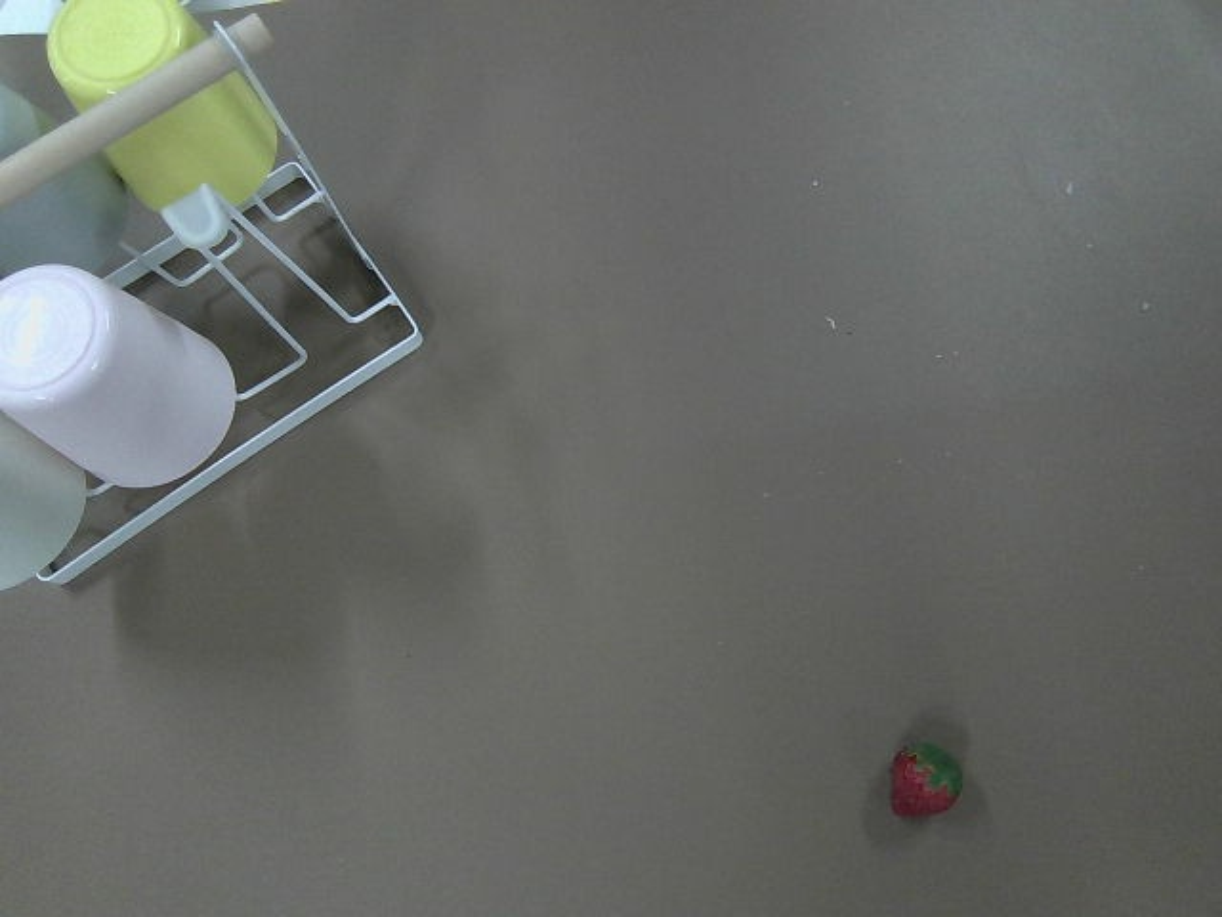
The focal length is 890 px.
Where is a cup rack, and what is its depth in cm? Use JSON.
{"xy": [302, 323], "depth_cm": 49.0}
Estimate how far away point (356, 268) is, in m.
0.498
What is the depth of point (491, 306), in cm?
49.3
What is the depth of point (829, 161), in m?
0.515
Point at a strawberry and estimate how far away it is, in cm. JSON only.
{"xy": [927, 778], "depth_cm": 40.3}
